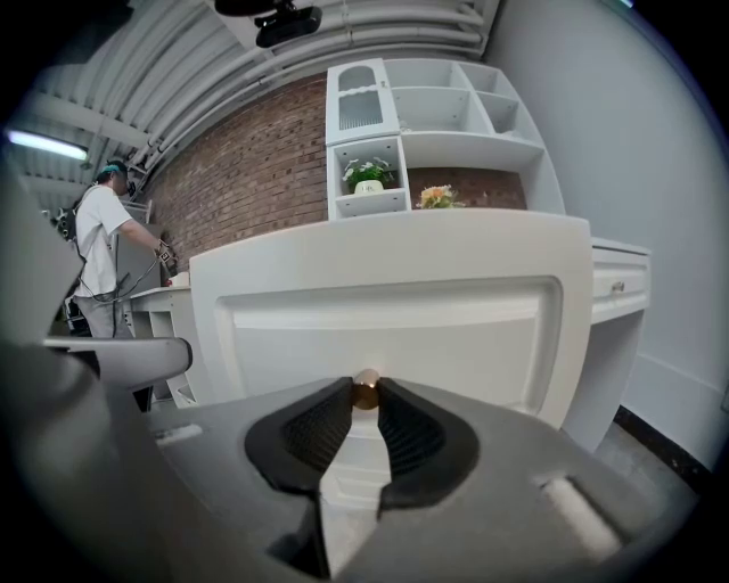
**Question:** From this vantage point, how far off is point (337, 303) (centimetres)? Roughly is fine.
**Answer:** 11

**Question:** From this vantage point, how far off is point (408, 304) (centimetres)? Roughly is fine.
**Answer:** 11

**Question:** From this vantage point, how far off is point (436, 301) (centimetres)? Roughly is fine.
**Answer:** 10

